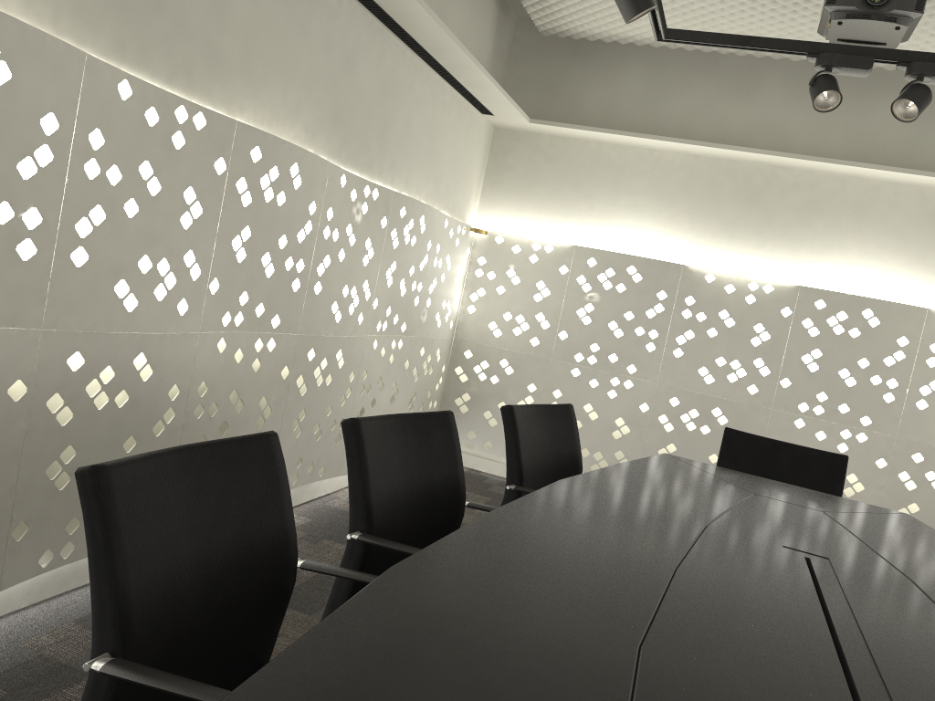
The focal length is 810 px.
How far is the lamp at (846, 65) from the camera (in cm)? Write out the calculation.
Edges: (815, 67), (872, 67)
Physical span ≈ 19.4 cm
Apparent span = 872 - 815 = 57 px
Depth = focal length × physical span / apparent span = 810 × 19.4 / 57 = 275.7 cm
